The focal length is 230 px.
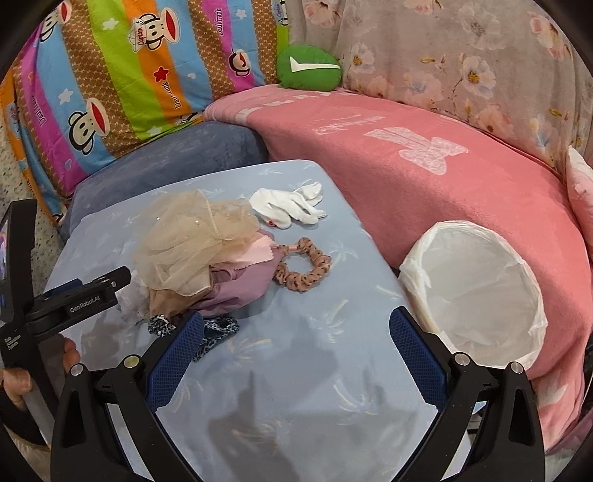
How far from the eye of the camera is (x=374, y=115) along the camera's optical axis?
619 millimetres

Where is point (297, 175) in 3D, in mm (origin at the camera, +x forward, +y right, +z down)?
(434, -1, -143)

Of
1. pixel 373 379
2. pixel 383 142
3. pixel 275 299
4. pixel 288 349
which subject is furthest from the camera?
pixel 383 142

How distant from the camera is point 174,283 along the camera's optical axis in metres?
0.190

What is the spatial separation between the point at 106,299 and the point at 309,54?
133.2 centimetres

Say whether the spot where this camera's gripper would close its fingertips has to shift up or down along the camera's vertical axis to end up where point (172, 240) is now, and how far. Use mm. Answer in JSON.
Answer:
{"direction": "up", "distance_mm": 45}

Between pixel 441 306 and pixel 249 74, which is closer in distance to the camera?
pixel 441 306

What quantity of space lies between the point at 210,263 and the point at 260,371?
113mm

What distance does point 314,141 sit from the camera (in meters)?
0.506

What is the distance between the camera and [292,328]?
22.3 centimetres

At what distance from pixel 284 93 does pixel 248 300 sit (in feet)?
3.357

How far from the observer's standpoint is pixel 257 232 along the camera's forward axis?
25.5 cm

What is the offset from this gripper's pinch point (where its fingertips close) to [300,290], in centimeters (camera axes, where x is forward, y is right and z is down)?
(11.8, 0.1, 0.8)

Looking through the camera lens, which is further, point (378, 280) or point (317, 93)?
point (317, 93)

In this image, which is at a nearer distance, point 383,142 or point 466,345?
point 466,345

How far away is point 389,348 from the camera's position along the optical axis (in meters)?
0.200

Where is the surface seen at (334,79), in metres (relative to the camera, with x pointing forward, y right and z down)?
(0.963, 0.194, -0.903)

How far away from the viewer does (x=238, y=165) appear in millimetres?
729

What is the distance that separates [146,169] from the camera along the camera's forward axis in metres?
0.559

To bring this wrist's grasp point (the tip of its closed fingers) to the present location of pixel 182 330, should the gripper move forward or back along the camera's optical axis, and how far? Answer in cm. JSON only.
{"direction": "back", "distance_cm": 4.3}

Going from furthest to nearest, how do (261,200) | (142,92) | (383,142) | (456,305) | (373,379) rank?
1. (142,92)
2. (383,142)
3. (456,305)
4. (261,200)
5. (373,379)

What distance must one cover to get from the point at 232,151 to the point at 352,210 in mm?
523

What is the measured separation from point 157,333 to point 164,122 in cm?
96.1

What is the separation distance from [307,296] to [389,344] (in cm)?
10.3

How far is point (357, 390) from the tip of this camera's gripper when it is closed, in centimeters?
11.6

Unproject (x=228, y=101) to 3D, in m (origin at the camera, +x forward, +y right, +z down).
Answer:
(0.833, -0.309, -0.655)

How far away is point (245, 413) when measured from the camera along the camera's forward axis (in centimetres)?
16.4
